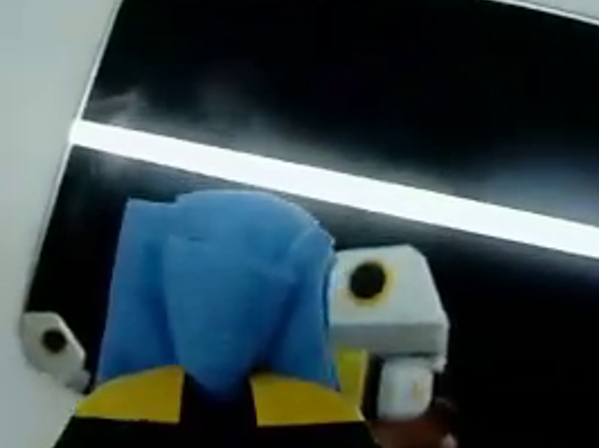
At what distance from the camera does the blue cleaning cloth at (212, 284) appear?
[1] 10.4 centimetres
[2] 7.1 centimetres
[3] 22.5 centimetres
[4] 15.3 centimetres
[1] 10.4 centimetres

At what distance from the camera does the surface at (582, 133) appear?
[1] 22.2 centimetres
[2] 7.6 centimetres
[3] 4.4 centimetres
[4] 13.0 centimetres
[4] 13.0 centimetres

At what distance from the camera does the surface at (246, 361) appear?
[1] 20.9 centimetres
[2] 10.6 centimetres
[2] 10.6 centimetres

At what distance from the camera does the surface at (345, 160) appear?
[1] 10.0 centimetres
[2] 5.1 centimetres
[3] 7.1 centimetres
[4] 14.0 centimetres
[4] 14.0 centimetres

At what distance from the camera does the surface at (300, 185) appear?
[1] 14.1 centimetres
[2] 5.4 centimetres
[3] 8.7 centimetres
[1] 14.1 centimetres

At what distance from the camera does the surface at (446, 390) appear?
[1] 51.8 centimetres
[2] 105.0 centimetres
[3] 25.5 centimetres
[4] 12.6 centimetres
[4] 12.6 centimetres

